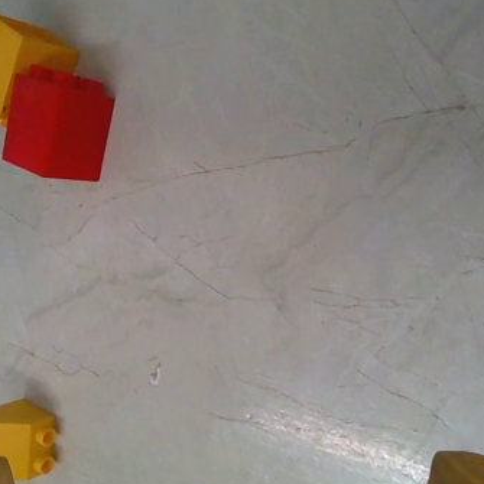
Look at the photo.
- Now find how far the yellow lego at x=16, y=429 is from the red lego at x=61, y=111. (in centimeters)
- Approx. 15.7 cm
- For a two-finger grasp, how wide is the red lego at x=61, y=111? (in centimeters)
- Approx. 4.3 cm
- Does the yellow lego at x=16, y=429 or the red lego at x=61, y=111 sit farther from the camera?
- The yellow lego
